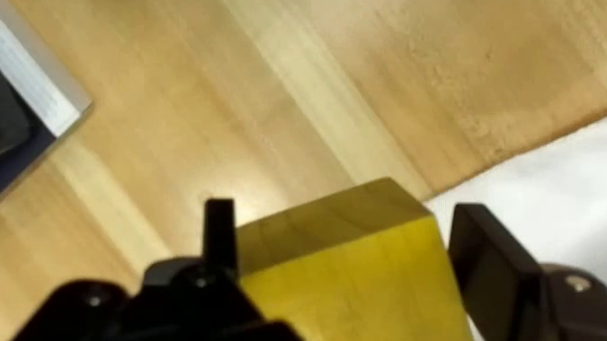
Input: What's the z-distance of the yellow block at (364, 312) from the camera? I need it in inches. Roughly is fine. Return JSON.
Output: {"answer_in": 6}
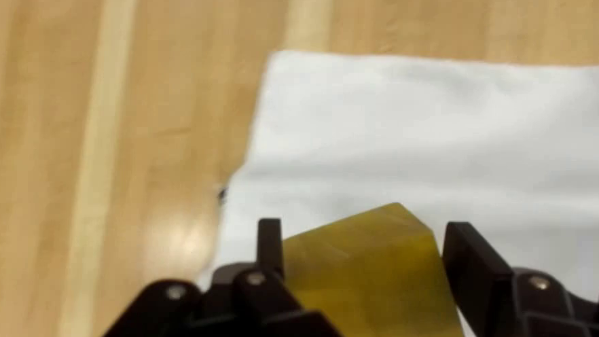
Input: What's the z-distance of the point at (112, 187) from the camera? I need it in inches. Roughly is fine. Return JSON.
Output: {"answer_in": 13}
